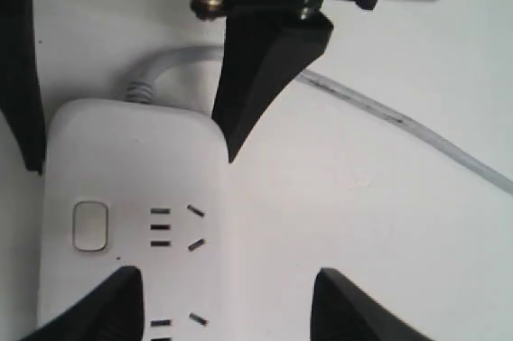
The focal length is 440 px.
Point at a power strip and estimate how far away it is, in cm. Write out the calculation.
Location: (136, 182)
Edges: (41, 269), (227, 262)
Apparent size = √((227 − 41)² + (269 − 262)²) = 186 px
Physical size ≈ 6.7 cm
Distance = focal length × physical size ÷ apparent size = 440 × 6.7 ÷ 186 = 15.8 cm
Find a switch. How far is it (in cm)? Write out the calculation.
Location: (90, 214)
Edges: (90, 201), (90, 251)
Apparent size = 251 − 201 = 50 px
Physical size ≈ 1.8 cm
Distance = focal length × physical size ÷ apparent size = 440 × 1.8 ÷ 50 = 15.8 cm
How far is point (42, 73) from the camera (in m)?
0.192
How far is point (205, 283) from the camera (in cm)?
16.9
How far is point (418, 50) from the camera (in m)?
0.279
